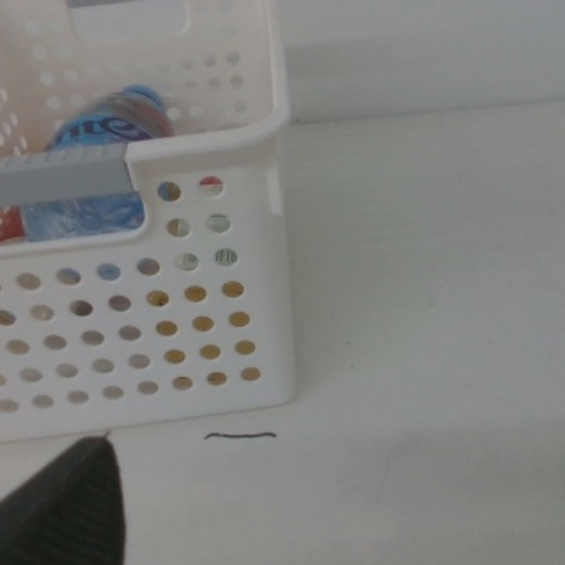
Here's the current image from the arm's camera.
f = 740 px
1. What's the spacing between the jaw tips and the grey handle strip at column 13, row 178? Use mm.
about 177 mm
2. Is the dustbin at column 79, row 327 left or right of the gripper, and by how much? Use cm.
10.3 cm left
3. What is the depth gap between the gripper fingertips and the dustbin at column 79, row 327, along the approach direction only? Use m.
about 0.176 m
